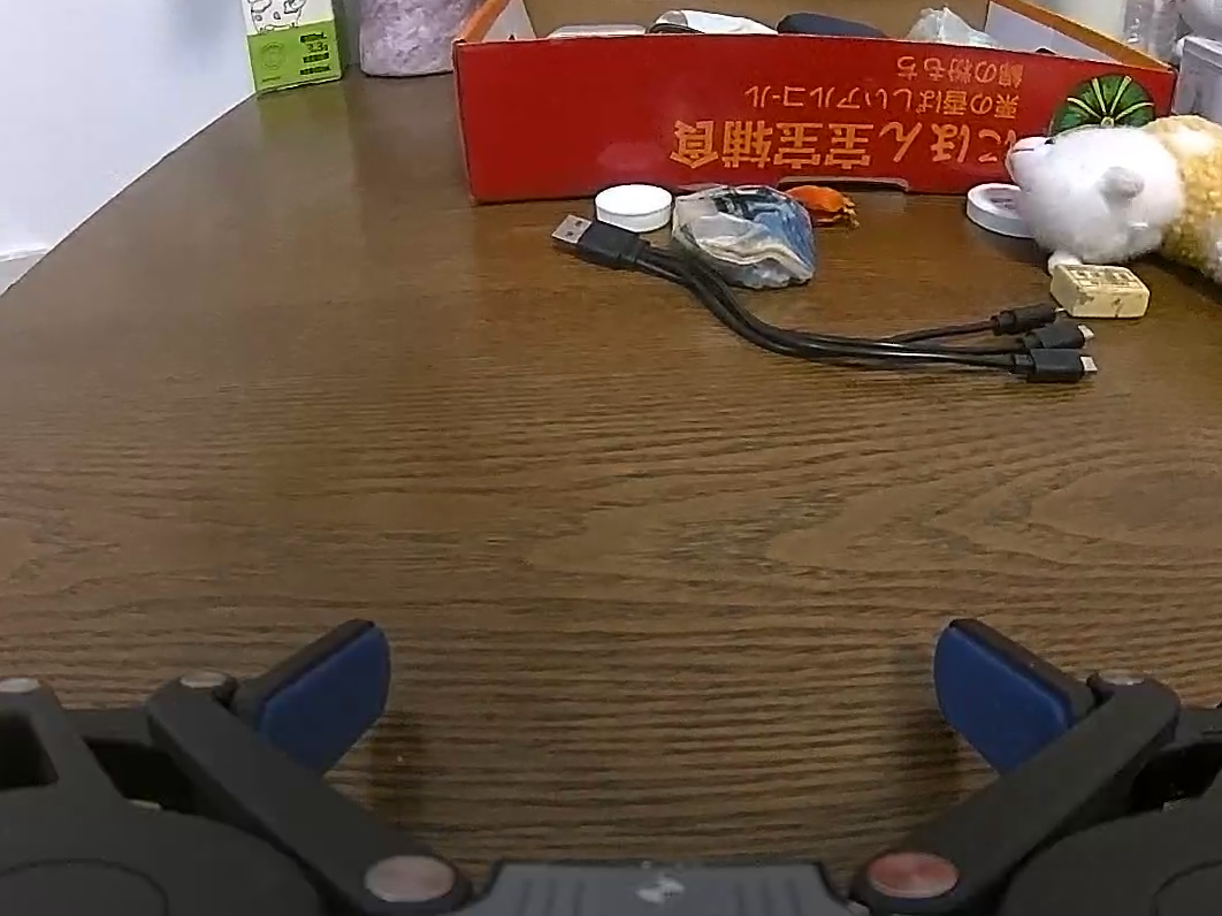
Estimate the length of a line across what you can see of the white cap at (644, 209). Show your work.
Real size ~ 3.0 cm
Edge pixels: (595, 209), (672, 209)
Size in the image = 672 - 595 = 77 px
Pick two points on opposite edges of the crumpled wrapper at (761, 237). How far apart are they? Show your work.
Real size ~ 4.9 cm
Edge pixels: (673, 237), (814, 237)
Size in the image = 814 - 673 = 141 px
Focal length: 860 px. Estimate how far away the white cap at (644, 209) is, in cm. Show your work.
Distance from the camera = focal length * real size / size in the image = 860 * 3.0 / 77 = 33.5 cm
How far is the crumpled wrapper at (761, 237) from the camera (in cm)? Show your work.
Distance from the camera = focal length * real size / size in the image = 860 * 4.9 / 141 = 29.9 cm
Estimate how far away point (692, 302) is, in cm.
28.1
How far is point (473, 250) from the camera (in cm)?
32.1
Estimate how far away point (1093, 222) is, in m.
0.28
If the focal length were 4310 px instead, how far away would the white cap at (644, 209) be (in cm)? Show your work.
Distance from the camera = focal length * real size / size in the image = 4310 * 3.0 / 77 = 167.9 cm
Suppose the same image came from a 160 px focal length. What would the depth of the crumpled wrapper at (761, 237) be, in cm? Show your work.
Distance from the camera = focal length * real size / size in the image = 160 * 4.9 / 141 = 5.6 cm
